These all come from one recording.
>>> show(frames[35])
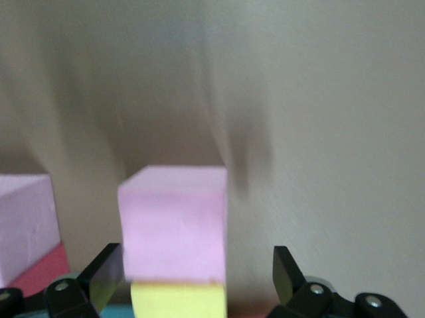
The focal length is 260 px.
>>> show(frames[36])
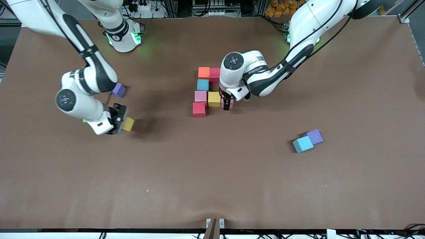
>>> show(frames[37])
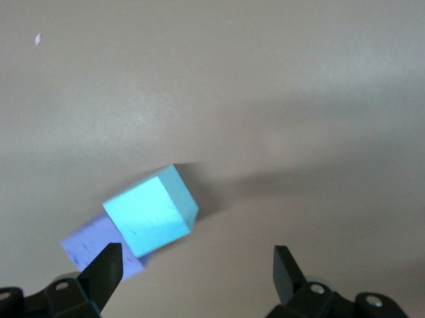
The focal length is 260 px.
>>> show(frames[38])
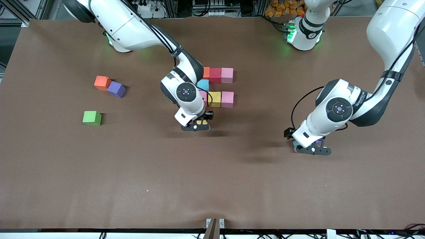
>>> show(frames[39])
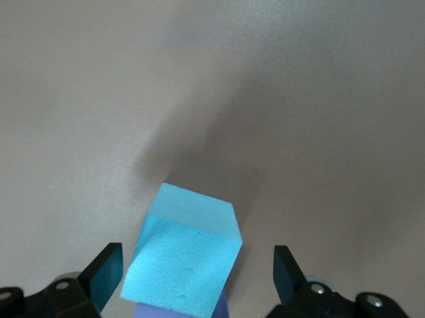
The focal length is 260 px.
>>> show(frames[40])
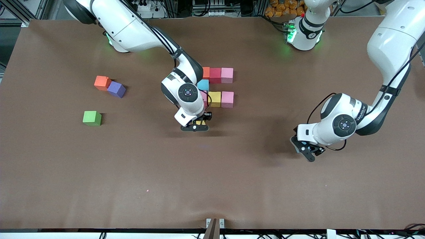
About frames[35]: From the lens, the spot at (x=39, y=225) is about 19.9cm away.
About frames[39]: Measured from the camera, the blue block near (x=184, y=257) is 15.3cm away.
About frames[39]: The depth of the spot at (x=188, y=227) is 14.9cm.
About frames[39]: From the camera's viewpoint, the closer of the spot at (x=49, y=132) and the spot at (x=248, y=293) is the spot at (x=49, y=132).
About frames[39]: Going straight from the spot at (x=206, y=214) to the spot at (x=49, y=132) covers 13.4cm.
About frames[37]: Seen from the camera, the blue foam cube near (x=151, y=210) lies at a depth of 23.0cm.
